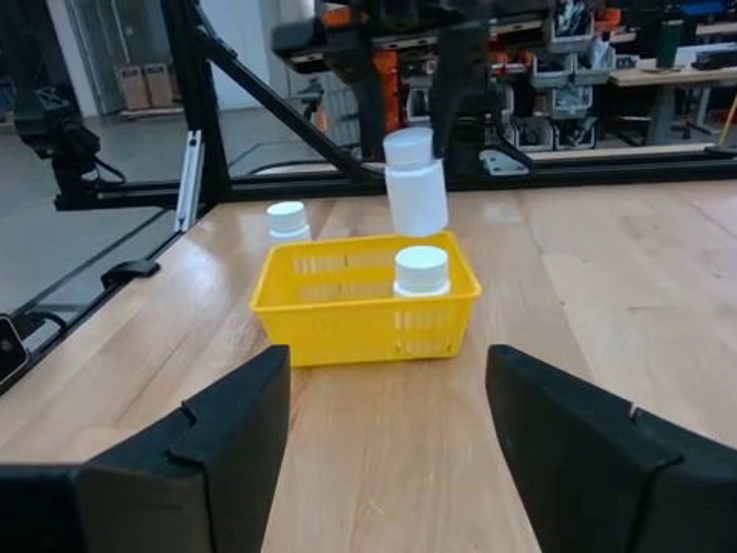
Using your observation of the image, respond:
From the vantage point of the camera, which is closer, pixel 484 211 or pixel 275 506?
pixel 275 506

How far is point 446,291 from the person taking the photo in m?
0.341

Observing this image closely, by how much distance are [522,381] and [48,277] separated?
114.53 inches

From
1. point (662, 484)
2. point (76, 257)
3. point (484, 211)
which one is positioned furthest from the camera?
point (76, 257)

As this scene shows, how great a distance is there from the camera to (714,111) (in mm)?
3581

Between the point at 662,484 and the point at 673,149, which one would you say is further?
the point at 673,149

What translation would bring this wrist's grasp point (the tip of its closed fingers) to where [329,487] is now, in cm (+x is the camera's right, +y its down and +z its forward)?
(-2.5, 9.5, 15.7)

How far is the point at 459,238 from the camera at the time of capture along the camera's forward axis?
1.802 ft

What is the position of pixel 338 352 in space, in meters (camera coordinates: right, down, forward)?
(-0.021, 0.052, 0.343)

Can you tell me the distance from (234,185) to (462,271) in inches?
19.35

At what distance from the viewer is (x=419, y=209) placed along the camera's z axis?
1.151 feet

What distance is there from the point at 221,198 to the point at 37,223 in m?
3.186

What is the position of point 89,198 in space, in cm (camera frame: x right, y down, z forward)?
(-44.2, -12.3, 76.2)

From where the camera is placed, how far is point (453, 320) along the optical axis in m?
0.340

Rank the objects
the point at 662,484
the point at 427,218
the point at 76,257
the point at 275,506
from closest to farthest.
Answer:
the point at 662,484
the point at 275,506
the point at 427,218
the point at 76,257

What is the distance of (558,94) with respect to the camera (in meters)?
2.056

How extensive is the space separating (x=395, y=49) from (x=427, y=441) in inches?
10.07

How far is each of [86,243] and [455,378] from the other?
306.0 cm

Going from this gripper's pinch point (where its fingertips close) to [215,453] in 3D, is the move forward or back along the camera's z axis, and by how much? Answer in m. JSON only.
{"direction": "back", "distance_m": 0.049}

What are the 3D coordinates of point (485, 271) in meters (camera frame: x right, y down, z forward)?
(0.110, -0.005, 0.477)

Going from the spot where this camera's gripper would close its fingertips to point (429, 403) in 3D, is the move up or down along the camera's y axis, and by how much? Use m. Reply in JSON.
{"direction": "down", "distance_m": 0.062}

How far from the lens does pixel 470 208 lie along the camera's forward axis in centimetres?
63.1

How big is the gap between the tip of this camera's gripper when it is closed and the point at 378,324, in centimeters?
22.0

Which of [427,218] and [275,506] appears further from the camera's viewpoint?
[427,218]

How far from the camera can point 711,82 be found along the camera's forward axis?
1.955 m

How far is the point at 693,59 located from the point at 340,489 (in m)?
2.384

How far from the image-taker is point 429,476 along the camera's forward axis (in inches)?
10.61
